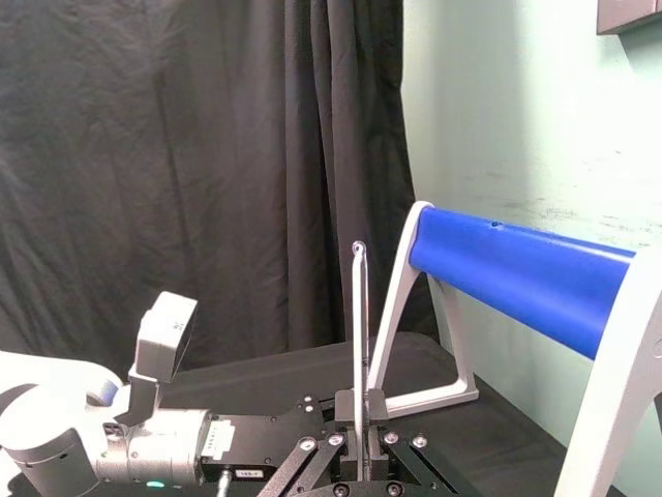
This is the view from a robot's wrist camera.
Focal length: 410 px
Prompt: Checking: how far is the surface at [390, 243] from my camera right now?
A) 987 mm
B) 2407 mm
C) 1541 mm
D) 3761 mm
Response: A) 987 mm

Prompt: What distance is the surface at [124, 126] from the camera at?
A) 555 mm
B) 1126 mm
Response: B) 1126 mm

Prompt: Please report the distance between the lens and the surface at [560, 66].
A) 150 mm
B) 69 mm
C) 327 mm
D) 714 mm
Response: D) 714 mm

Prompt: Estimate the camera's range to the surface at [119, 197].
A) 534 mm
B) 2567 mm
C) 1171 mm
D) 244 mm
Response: C) 1171 mm

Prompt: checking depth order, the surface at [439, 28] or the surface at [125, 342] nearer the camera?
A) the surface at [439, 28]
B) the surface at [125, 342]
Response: A) the surface at [439, 28]

